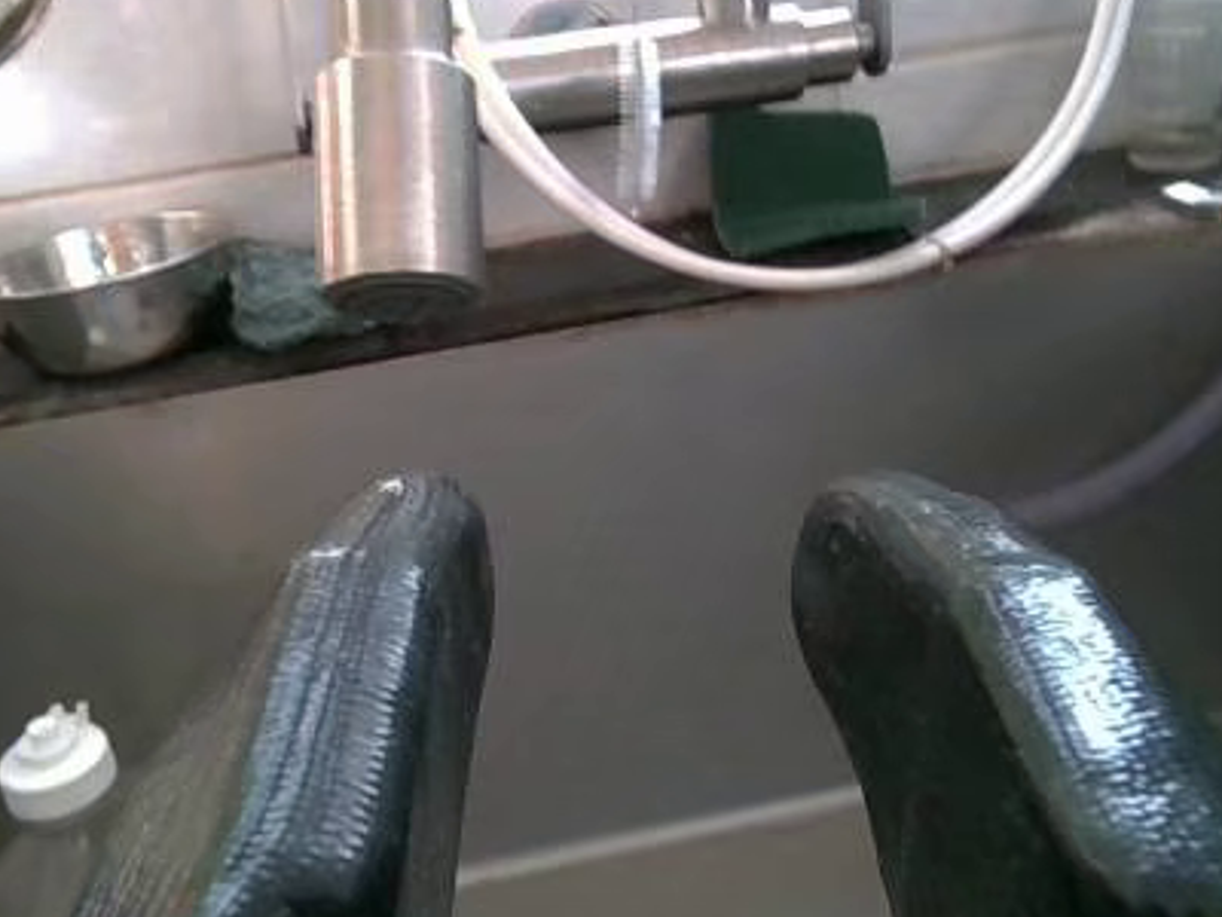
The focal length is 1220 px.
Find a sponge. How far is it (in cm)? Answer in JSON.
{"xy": [798, 181], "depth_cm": 42.8}
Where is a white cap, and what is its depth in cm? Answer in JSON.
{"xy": [59, 765], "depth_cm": 32.4}
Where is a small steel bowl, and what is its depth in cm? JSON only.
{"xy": [108, 298], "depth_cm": 37.3}
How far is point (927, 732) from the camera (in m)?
0.077
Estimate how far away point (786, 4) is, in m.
0.394
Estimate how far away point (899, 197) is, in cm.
43.8
